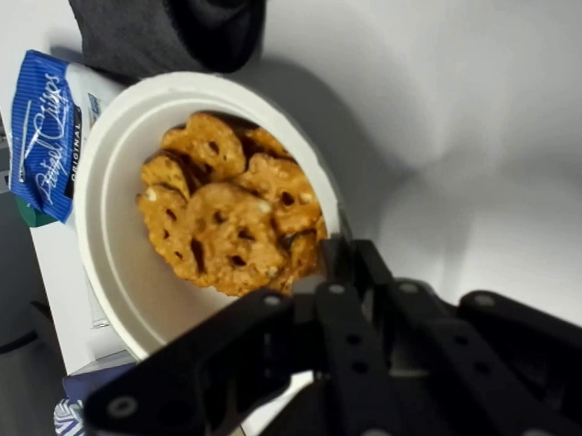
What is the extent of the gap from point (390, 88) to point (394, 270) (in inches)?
3.30

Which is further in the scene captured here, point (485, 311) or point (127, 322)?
point (127, 322)

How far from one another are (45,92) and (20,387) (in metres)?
1.204

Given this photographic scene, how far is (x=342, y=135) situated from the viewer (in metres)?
0.216

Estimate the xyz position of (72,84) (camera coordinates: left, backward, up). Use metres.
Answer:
(0.151, -0.306, 0.092)

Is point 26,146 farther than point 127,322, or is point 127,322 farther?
point 26,146

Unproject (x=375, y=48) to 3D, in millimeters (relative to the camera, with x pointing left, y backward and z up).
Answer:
(-34, -191, 70)

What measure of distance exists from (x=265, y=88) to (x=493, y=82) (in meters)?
0.110

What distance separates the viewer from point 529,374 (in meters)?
0.112

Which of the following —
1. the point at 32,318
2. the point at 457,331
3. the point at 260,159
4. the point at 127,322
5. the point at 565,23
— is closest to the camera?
the point at 457,331

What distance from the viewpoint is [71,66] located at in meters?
0.301

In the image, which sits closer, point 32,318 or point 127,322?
point 127,322

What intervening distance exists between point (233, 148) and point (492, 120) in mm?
103

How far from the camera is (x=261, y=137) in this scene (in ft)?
0.652

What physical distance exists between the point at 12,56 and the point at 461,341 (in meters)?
0.466

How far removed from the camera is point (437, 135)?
188 millimetres

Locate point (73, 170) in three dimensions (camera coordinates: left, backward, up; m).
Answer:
(0.167, -0.341, 0.037)

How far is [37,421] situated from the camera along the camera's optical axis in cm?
128.2

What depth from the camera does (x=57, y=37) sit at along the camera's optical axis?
348 mm

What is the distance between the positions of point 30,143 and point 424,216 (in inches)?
11.58

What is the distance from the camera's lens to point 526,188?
0.569 feet

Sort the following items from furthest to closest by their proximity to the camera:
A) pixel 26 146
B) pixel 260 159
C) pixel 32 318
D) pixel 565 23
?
pixel 32 318
pixel 26 146
pixel 260 159
pixel 565 23

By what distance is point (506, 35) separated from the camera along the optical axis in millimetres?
161
